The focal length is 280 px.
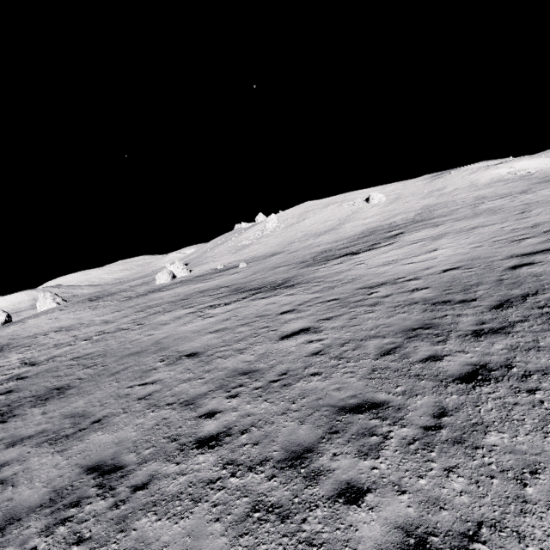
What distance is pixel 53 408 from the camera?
33.3ft

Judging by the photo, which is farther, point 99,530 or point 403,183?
point 403,183

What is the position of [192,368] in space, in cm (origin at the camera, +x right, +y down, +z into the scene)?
(-312, 350, 1034)

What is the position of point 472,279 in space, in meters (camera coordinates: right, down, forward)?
(8.21, 0.20, 11.45)

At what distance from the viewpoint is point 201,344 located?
41.8ft

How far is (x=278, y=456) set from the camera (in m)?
5.12

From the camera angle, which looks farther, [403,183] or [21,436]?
[403,183]

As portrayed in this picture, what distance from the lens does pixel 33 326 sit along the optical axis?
35.5m

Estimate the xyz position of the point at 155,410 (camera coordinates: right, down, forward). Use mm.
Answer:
(-3501, 3953, 8031)

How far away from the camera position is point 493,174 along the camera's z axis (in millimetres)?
48844

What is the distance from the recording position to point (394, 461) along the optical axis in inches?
173

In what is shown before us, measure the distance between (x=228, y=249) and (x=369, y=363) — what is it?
57.4m

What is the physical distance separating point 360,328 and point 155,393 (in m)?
7.28

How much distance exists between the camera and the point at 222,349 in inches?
448

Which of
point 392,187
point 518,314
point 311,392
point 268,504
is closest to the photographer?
point 268,504

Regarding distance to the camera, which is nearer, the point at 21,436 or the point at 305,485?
the point at 305,485

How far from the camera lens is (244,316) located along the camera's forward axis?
15195mm

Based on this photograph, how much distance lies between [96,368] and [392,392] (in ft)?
45.0

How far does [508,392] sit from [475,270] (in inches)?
357

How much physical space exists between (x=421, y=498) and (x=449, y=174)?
71.9m

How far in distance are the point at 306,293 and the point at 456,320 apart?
28.8 ft

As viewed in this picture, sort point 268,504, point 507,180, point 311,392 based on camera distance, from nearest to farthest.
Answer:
point 268,504
point 311,392
point 507,180

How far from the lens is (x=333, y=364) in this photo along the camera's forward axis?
782cm
